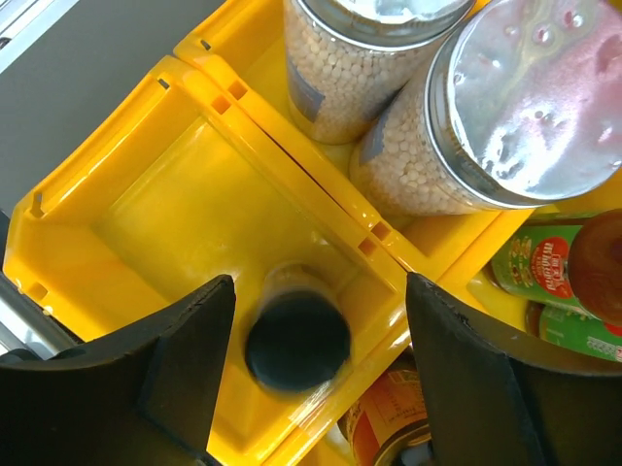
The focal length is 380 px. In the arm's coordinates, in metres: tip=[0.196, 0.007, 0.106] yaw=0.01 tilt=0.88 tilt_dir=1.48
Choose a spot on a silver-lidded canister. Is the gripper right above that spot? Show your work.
Silver-lidded canister: at (355, 50)
Spot straight below the gripper: (307, 268)
Offset right in the picture: about 0.008 m
Offset up in the picture: about 0.072 m
Picture right, in the arm's axes = (cos(yaw), sin(yaw)) = (cos(0.01), sin(0.01)) = (1.000, 0.010)
Picture up, in the arm's axes = (-sin(yaw), cos(yaw)) = (-0.010, 1.000)
Move = offset right * picture right + offset up * picture up = 0.008 * (1.000, 0.010) + 0.072 * (-0.010, 1.000) = (0.007, 0.072) m
Target = tip + move = (0.196, 0.007) + (0.007, 0.072) = (0.203, 0.079) m
Length of the move = sqrt(0.007^2 + 0.072^2) = 0.072 m
Lined up (within 0.02 m)? 0.072 >= 0.02, so no
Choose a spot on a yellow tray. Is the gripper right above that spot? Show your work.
Yellow tray: at (178, 196)
Spot straight below the gripper: (307, 268)
Offset right in the picture: about -0.078 m
Offset up in the picture: about 0.043 m
Picture right, in the arm's axes = (cos(yaw), sin(yaw)) = (cos(0.01), sin(0.01)) = (1.000, 0.010)
Picture up, in the arm's axes = (-sin(yaw), cos(yaw)) = (-0.010, 1.000)
Move = offset right * picture right + offset up * picture up = -0.078 * (1.000, 0.010) + 0.043 * (-0.010, 1.000) = (-0.078, 0.042) m
Target = tip + move = (0.196, 0.007) + (-0.078, 0.042) = (0.118, 0.049) m
Length of the move = sqrt((-0.078)^2 + 0.042^2) = 0.089 m
Lined up (within 0.02 m)? 0.089 >= 0.02, so no
